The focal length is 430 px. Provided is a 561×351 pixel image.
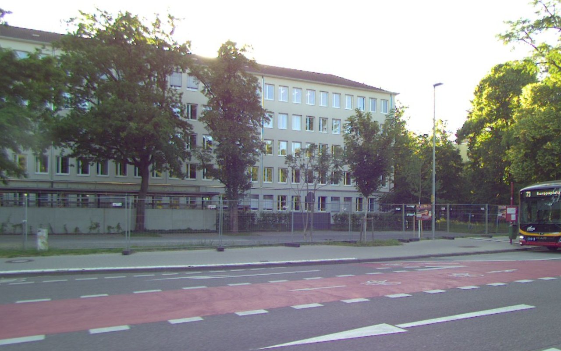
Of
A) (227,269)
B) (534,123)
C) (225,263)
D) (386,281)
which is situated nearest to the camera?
(386,281)

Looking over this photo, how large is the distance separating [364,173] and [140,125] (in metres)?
18.3

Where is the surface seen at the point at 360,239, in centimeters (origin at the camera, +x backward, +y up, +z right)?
(-2076, -300, 393)

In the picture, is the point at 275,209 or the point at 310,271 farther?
the point at 275,209

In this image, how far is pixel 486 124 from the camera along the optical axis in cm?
4812

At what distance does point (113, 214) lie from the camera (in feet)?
123

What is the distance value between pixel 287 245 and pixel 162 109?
56.5 ft

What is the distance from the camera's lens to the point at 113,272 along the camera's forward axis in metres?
11.8

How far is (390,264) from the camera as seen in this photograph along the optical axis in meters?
12.8

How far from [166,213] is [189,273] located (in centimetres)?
2873

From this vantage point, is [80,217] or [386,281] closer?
[386,281]

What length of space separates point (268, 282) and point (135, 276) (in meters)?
3.56

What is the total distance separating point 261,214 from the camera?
4165 cm

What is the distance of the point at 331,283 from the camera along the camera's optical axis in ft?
29.4

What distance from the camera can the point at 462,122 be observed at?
4861 centimetres

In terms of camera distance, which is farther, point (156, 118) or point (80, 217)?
point (80, 217)

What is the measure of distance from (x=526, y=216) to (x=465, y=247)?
14.3 ft

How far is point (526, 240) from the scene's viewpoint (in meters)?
19.4

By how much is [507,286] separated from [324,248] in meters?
9.46

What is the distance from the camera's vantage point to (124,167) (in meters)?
47.2

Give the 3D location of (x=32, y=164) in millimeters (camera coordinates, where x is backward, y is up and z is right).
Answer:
(-44510, 933, -24294)

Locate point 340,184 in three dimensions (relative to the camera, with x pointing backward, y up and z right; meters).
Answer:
(-55.46, -1.21, 7.82)

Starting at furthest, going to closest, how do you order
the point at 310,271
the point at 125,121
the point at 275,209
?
the point at 275,209 → the point at 125,121 → the point at 310,271
